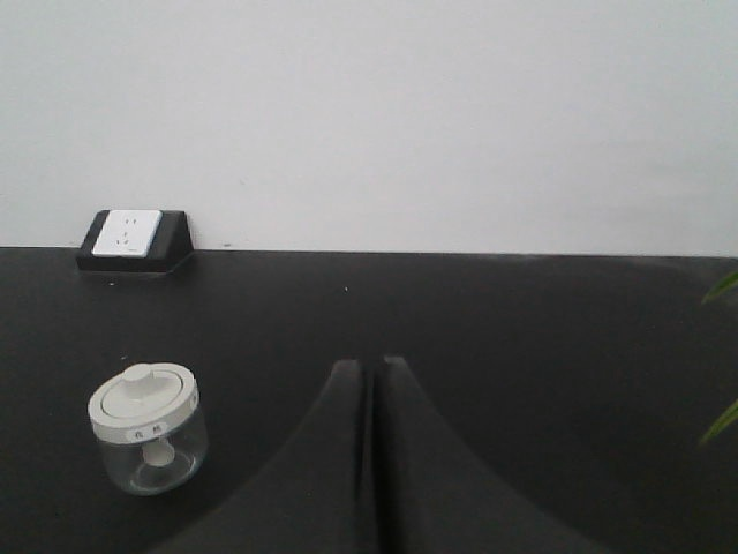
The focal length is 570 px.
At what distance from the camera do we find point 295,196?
2.835 feet

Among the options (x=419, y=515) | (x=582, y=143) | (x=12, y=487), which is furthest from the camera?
(x=582, y=143)

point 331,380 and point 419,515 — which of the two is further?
point 331,380

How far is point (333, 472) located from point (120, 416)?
1.338 ft

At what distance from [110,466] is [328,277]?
407 mm

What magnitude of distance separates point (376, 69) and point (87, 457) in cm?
56.4

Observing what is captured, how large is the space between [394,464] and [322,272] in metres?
0.740

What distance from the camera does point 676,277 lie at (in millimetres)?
767

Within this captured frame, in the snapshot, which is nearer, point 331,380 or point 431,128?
point 331,380

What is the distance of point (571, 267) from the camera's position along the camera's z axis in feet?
2.626

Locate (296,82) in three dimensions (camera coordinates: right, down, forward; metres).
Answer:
(-0.103, -0.244, 0.789)

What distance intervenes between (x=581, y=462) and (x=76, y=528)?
404mm

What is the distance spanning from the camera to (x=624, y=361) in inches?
23.66

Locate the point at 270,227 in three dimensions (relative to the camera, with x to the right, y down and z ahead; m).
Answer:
(-0.159, -0.049, 0.894)

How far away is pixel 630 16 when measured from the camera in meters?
0.700

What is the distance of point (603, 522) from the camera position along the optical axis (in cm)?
42.2

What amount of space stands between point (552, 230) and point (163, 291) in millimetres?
562

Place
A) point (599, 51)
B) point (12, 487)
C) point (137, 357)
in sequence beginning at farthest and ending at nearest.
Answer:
1. point (599, 51)
2. point (137, 357)
3. point (12, 487)

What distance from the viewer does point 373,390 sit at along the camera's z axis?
0.357 feet

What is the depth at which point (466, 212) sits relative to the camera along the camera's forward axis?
2.751 feet

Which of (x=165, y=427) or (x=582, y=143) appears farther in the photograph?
(x=582, y=143)

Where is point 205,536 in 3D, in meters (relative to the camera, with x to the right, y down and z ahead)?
(-0.019, 0.032, 0.066)

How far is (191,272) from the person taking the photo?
844mm
